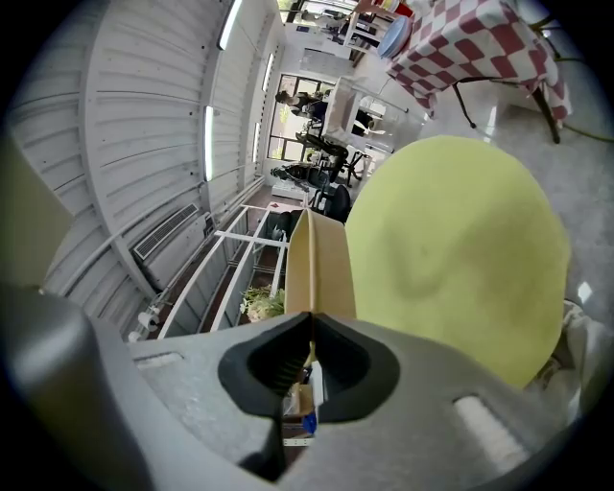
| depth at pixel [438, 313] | 15.9 centimetres |
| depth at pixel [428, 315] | 17.6 centimetres |
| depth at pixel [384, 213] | 33.8 centimetres |
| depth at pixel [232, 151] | 349.7 centimetres |
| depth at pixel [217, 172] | 308.5 centimetres |
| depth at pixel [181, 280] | 185.3 centimetres |
